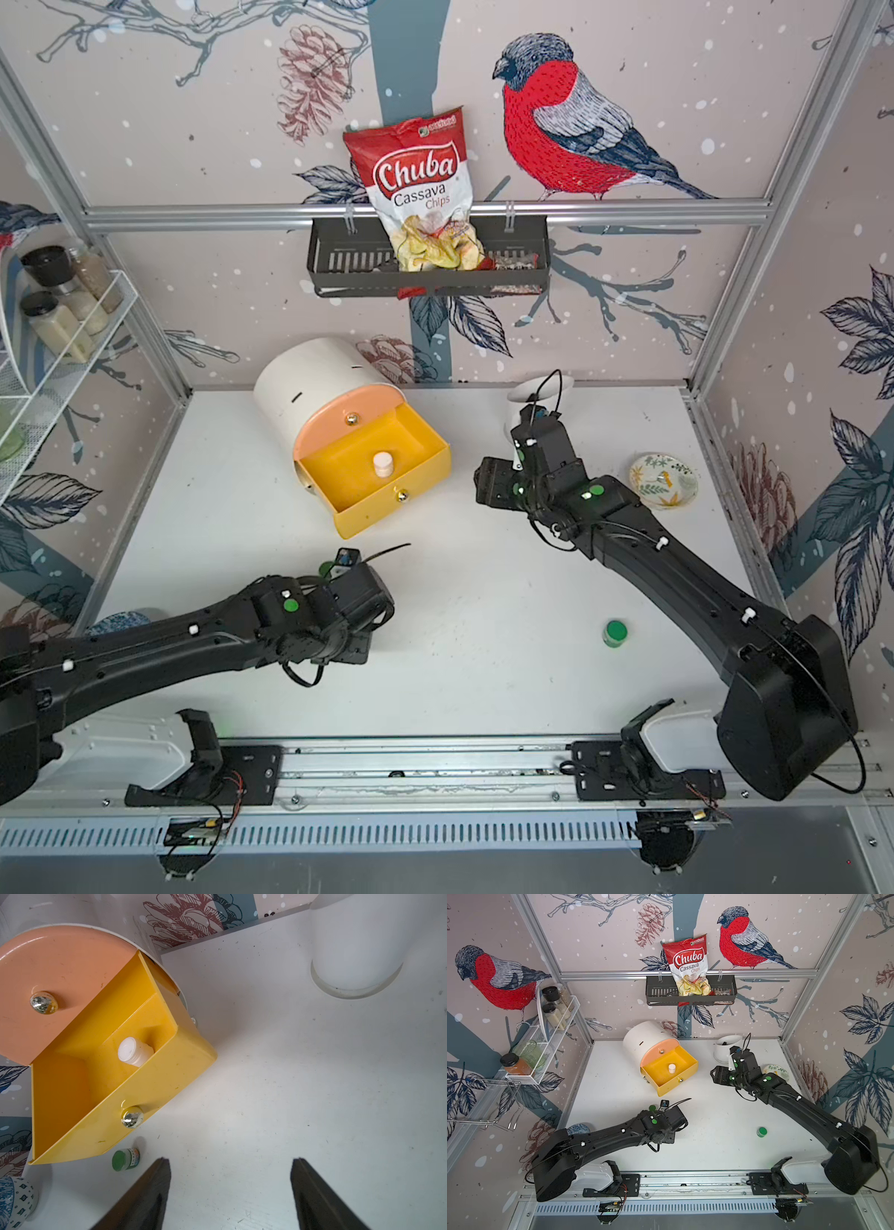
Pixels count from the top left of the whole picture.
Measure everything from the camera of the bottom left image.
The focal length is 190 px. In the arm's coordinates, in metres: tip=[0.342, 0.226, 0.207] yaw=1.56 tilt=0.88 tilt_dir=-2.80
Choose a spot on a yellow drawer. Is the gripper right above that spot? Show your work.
Yellow drawer: pixel (162, 1074)
Spot straight below the gripper: (283, 1146)
Gap right in the image ≈ -0.098 m
Gap up in the image ≈ 0.069 m
Image right, in the arm's axes = (cos(yaw), sin(yaw)) = (cos(1.56), sin(1.56)) = (0.011, 1.000)
Image up, in the arm's axes = (-sin(yaw), cos(yaw)) = (-1.000, 0.011)
Move = gap right × image right + gap up × image up = -0.098 × (0.011, 1.000) + 0.069 × (-1.000, 0.011) = (-0.070, -0.097) m
Goal = tip + move = (0.342, 0.226) + (-0.070, -0.097) = (0.272, 0.129) m
Length of the move = √((-0.070)² + (-0.097)²) = 0.120 m
Lined up (within 0.02 m)? 0.120 ≥ 0.02, so no
